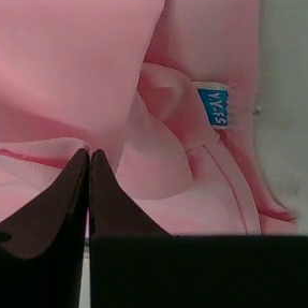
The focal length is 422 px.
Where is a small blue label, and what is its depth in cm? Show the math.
Location: (213, 106)
Endpoints: (204, 107), (228, 98)
Apparent size = sqrt((228 - 204)**2 + (107 - 98)**2) = 26 px
Real size ~ 1.1 cm
Distance from the camera = focal length * real size / apparent size = 422 * 1.1 / 26 = 17.9 cm
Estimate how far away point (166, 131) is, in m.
0.191
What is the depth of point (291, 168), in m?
0.205
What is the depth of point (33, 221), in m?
0.084
